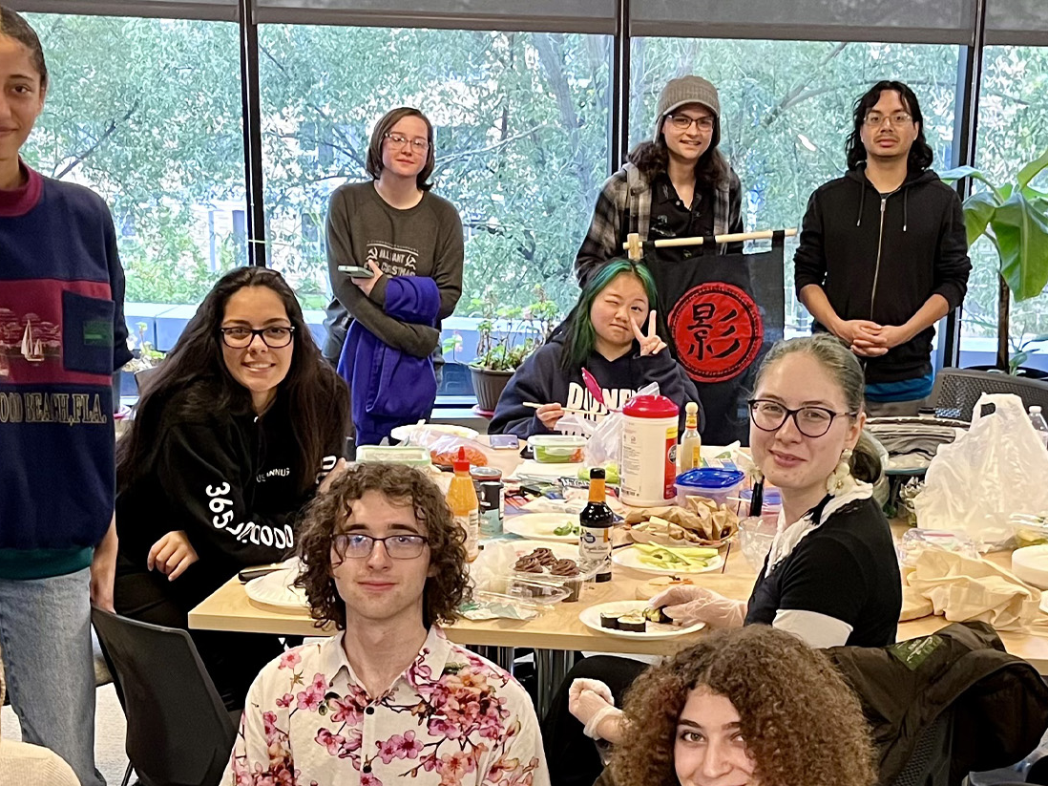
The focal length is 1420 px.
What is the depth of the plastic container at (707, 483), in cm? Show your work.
Endpoints: (677, 480), (746, 488)
Actual size ~ 17.5 cm
Size in pixels = sqrt((746 - 677)**2 + (488 - 480)**2) = 69 px
Depth = focal length * actual size / size in pixels = 1420 * 17.5 / 69 = 360.1 cm
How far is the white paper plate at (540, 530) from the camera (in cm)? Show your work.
Endpoints: (504, 523), (576, 530)
Actual size ~ 17.0 cm
Size in pixels = sqrt((576 - 504)**2 + (530 - 523)**2) = 72 px
Depth = focal length * actual size / size in pixels = 1420 * 17.0 / 72 = 335.3 cm
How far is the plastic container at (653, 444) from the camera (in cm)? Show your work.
Endpoints: (652, 394), (646, 507)
Actual size ~ 27.4 cm
Size in pixels = sqrt((652 - 646)**2 + (507 - 394)**2) = 113 px
Depth = focal length * actual size / size in pixels = 1420 * 27.4 / 113 = 344.3 cm
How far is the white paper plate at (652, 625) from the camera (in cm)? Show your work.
Endpoints: (584, 624), (703, 624)
Actual size ~ 22.1 cm
Size in pixels = 703 - 584 = 119 px
Depth = focal length * actual size / size in pixels = 1420 * 22.1 / 119 = 263.7 cm
